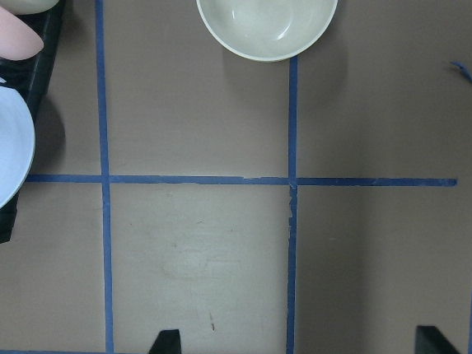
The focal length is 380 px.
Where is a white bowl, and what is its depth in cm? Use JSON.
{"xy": [264, 30], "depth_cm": 45.8}
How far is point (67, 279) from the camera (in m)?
0.504
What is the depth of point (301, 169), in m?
0.485
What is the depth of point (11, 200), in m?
0.486
